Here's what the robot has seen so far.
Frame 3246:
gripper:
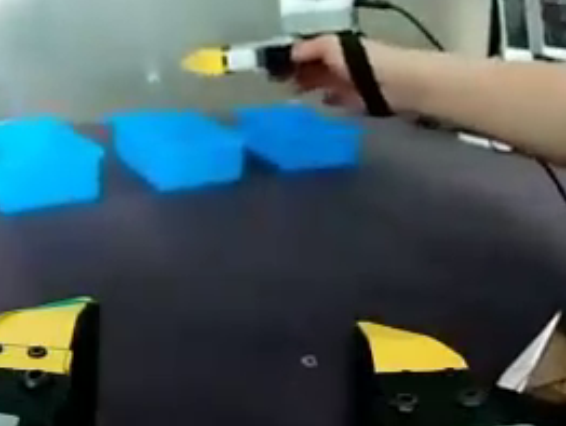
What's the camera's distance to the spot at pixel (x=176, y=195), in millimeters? Approx. 488 millimeters
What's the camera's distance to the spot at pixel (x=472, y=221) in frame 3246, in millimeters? Approx. 469 millimeters
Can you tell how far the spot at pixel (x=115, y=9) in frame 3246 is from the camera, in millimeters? Approx. 686 millimeters
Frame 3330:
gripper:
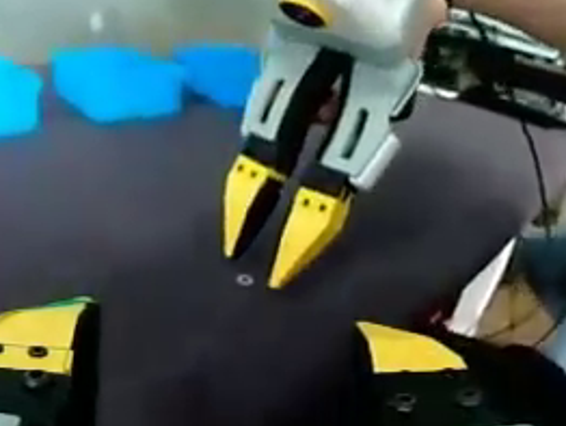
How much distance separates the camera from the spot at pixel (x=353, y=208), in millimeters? Approx. 355 millimeters
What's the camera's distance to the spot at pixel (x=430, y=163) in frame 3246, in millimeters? Approx. 677 millimeters
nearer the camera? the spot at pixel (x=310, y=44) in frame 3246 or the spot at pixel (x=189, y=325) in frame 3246 The spot at pixel (x=189, y=325) in frame 3246
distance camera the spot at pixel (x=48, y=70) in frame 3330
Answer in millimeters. Approx. 656 millimeters
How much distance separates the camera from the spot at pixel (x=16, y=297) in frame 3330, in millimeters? Approx. 207 millimeters
